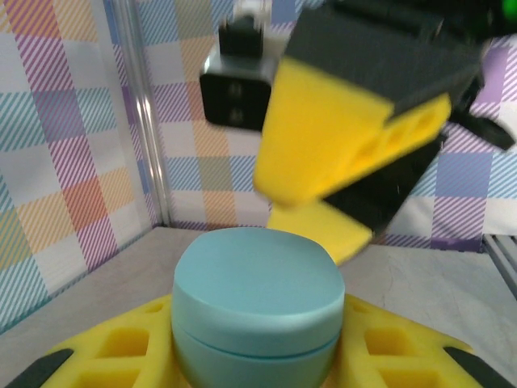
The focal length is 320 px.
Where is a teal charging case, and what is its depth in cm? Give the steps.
Location: (259, 293)
Endpoints: (172, 307), (342, 307)
Size in pixels = 342 - 172 = 170 px
Real size ≈ 3.6 cm
Distance from the camera = focal length · real size / size in pixels = 320 · 3.6 / 170 = 6.8 cm
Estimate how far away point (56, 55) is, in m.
0.57
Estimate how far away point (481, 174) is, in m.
0.59
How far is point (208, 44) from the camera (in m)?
0.68
